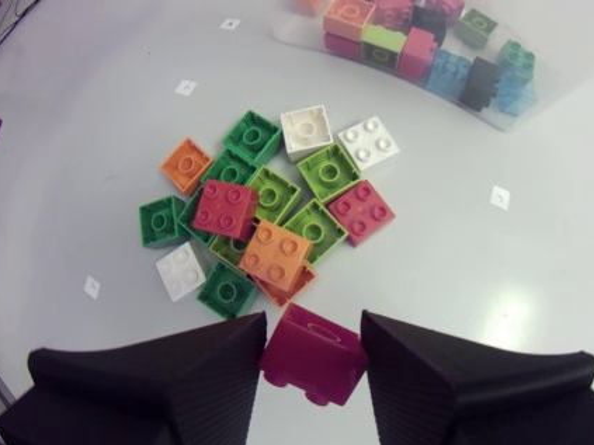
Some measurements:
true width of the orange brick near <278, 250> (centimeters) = 3.1
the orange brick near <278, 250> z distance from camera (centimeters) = 17.7
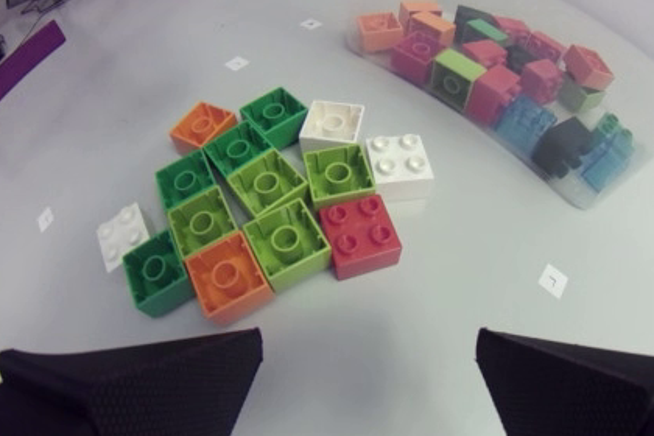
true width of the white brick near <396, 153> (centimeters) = 3.1
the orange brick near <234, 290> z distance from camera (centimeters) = 14.8
